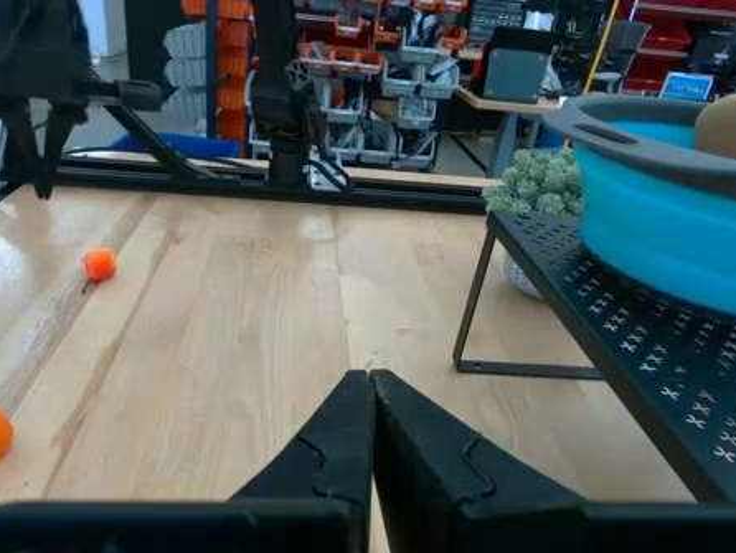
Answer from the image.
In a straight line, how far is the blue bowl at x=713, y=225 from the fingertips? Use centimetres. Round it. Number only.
21
